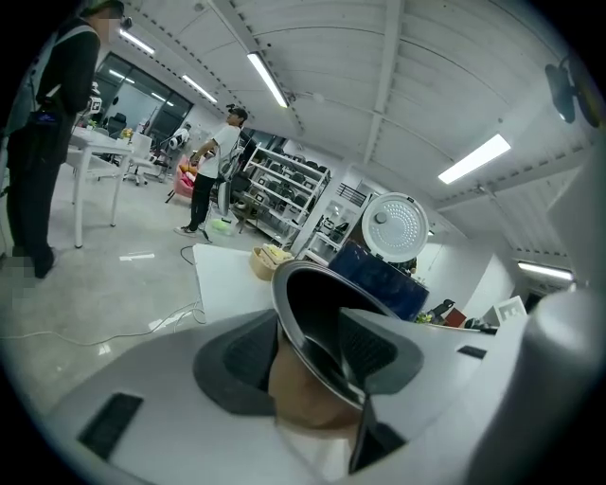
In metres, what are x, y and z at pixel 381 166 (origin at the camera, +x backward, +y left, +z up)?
(-2.875, -1.731, 1.737)

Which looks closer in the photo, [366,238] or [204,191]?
[366,238]

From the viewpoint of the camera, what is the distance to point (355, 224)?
5038 millimetres

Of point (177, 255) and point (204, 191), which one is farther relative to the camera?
point (204, 191)

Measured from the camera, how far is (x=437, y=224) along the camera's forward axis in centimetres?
341.8

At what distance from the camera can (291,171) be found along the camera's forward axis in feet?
10.535

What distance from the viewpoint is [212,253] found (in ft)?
1.128

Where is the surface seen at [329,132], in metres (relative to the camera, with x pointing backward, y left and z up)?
(-2.736, -0.508, 2.449)

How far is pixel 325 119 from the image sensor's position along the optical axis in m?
2.376

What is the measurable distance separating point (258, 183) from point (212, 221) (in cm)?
162.7

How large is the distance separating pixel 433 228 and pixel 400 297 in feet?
17.116

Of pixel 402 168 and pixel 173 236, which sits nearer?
pixel 173 236

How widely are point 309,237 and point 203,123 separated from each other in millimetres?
5039

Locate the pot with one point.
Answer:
(322, 304)

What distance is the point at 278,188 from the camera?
3094mm

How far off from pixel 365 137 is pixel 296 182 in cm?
168.1

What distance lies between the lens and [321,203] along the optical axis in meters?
3.223

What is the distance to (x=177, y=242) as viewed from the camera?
4.241ft
